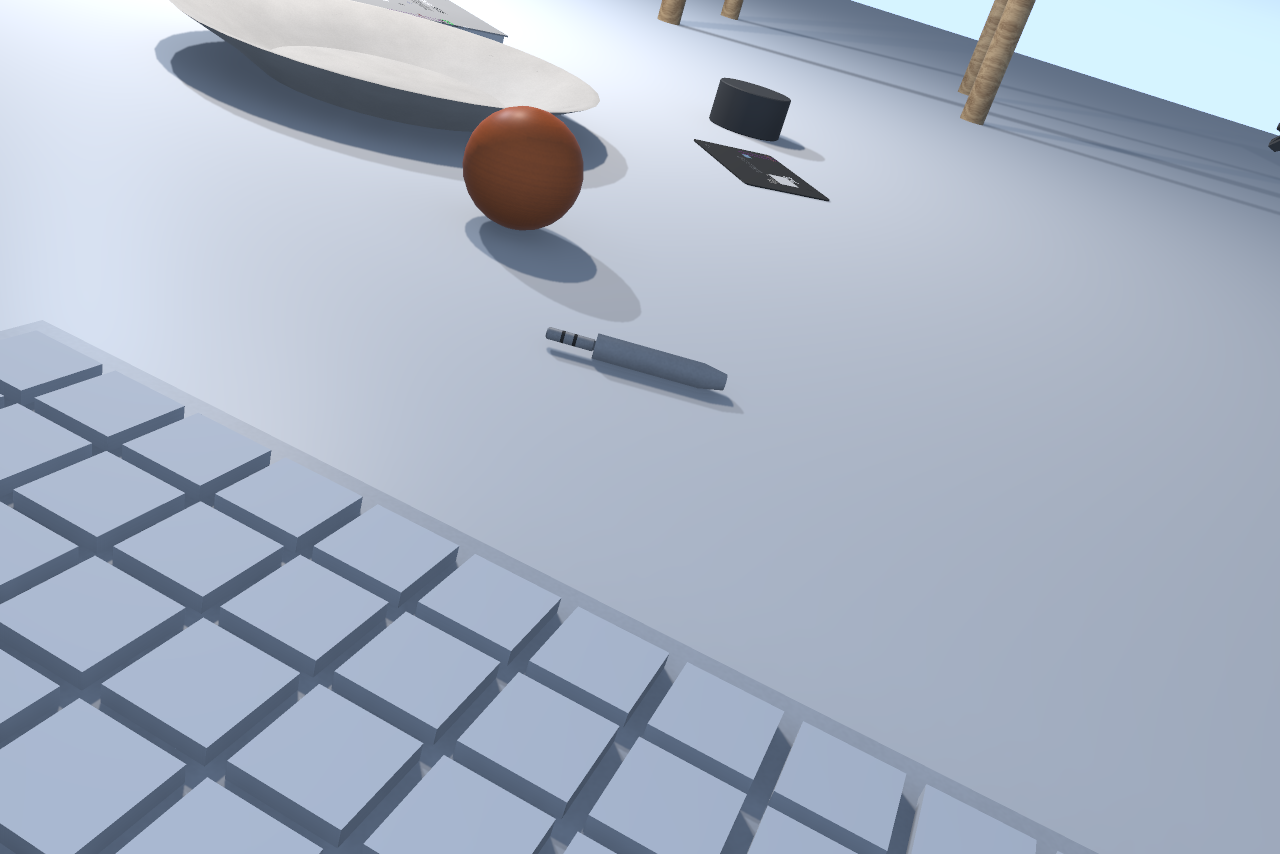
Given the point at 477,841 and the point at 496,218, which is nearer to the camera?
the point at 477,841

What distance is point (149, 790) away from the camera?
4.29 inches

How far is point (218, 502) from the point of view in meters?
0.157

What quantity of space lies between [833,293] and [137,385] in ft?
0.938

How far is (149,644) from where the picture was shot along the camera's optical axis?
0.130 metres

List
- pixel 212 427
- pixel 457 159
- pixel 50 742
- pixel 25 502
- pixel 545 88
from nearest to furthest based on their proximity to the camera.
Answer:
pixel 50 742 < pixel 25 502 < pixel 212 427 < pixel 457 159 < pixel 545 88

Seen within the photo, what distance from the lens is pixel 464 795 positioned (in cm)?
12.0

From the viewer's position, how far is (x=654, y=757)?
5.26 inches

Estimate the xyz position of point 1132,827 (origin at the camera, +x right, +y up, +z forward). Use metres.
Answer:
(0.085, -0.069, 0.173)

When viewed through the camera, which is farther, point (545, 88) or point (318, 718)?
point (545, 88)

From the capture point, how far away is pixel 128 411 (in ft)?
0.557

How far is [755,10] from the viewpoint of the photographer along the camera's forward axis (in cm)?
189.6

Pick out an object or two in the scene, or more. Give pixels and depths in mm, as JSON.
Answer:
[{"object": "cylinder", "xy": [749, 109], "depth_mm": 662}, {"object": "card", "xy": [760, 170], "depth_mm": 579}]

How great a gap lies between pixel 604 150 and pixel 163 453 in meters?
0.389

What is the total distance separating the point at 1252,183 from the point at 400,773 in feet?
5.682

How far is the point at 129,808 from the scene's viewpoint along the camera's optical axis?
0.107 metres

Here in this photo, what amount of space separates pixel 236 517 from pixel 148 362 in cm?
8.0

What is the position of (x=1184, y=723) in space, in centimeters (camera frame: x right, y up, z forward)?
(11.1, -6.0, 20.5)
